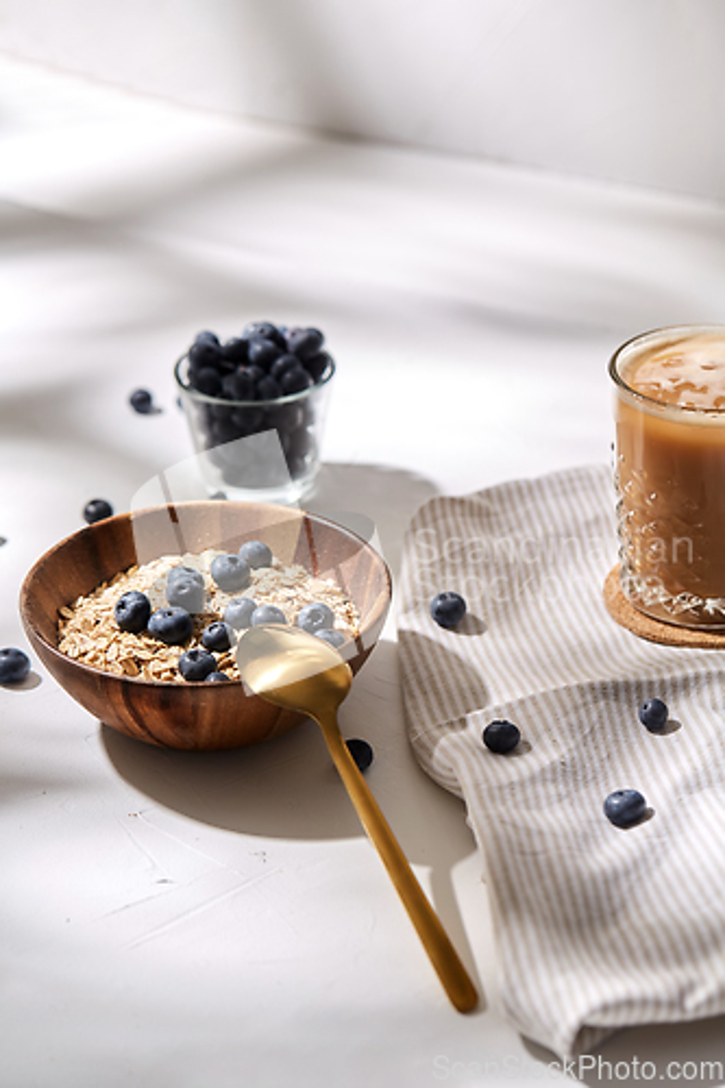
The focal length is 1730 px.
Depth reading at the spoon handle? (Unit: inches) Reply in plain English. Estimated at 22 inches.
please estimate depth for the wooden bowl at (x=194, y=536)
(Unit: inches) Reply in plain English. Somewhere near 26 inches.
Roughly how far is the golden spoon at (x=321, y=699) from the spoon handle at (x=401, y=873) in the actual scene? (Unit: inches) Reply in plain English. They're about 3 inches apart.
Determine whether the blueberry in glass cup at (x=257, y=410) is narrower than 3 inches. Yes.
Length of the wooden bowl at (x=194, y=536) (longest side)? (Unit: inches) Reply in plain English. Estimated 5 inches.
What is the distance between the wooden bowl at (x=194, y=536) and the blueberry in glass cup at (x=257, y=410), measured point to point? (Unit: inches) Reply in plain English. Around 4 inches, point to point.
